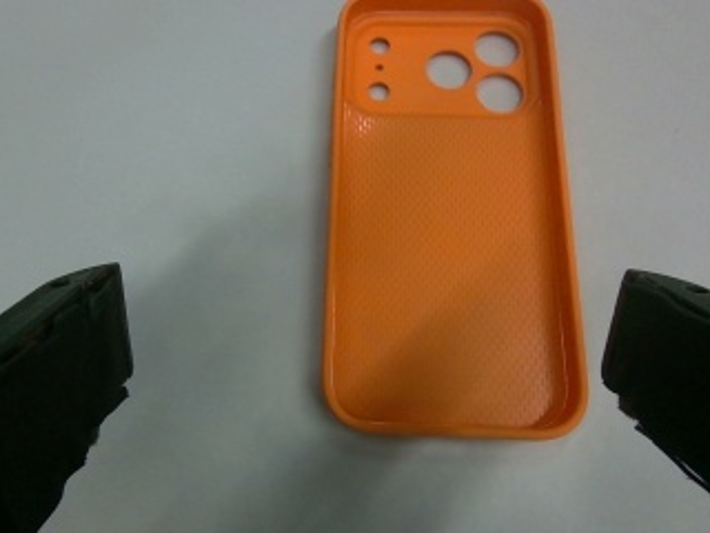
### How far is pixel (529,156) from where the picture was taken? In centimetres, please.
Around 16.9 cm

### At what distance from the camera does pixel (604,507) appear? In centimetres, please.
Around 13.9 cm

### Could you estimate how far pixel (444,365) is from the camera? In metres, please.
Around 0.148 m

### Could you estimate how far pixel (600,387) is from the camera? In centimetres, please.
Around 14.9 cm

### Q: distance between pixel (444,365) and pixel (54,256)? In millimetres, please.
Around 134 mm

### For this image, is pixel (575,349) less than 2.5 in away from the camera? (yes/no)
No

